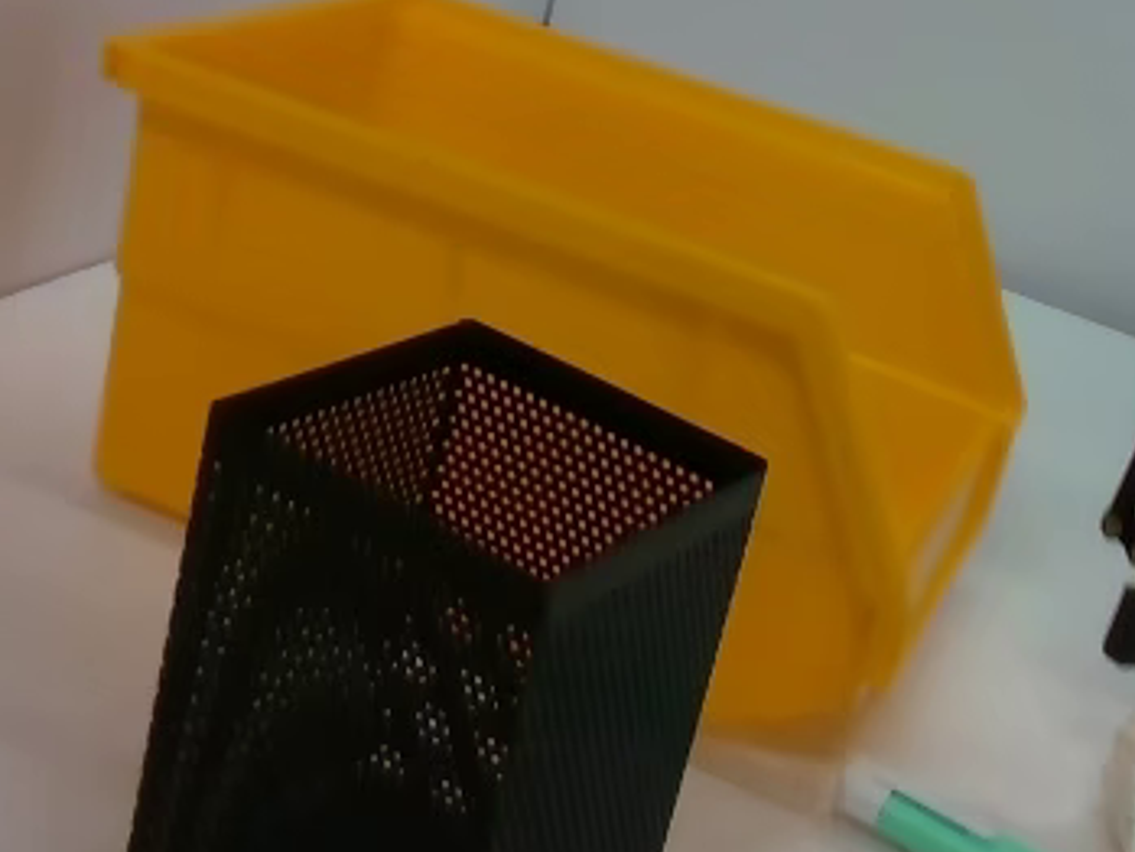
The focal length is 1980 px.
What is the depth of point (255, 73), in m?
0.506
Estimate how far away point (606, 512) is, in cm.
37.8
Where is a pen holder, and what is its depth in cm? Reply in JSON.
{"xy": [450, 599], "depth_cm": 30.8}
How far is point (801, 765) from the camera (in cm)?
46.7
